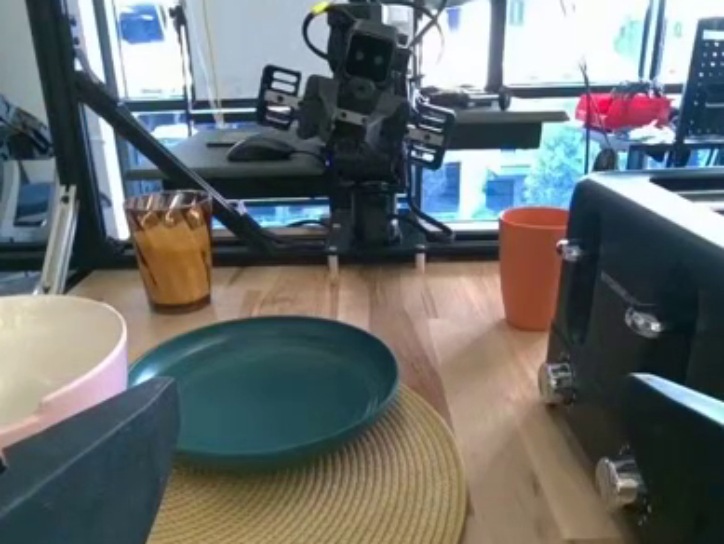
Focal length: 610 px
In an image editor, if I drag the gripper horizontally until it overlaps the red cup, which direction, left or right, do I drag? right
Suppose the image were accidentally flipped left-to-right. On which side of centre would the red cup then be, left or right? left
